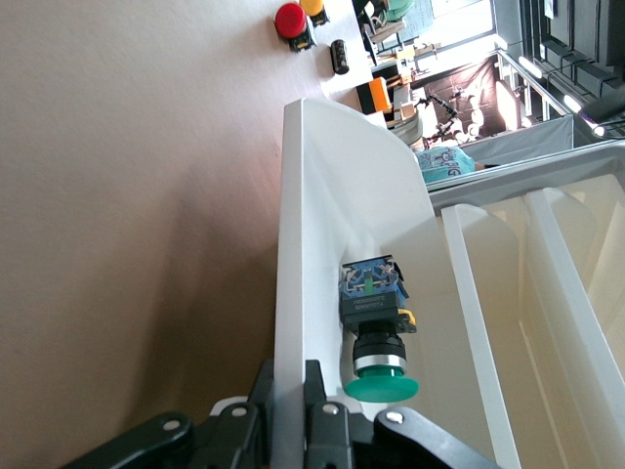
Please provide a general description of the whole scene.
A gripper is positioned at the edge of a white bin divided into compartments, one of which holds a push button with a green cap. The bin rests on a plain tabletop, where a red-capped button and other small items are also visible. A cluttered indoor workspace with bright lights appears in the background.

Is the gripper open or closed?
The gripper appears to be closed on the edge of the white bin.

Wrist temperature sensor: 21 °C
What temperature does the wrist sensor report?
The wrist sensor reports a temperature of 21 °C.

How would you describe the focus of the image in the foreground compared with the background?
Fairly sharp foreground, softer background.

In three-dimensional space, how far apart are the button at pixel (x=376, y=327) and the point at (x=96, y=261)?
0.153 m.

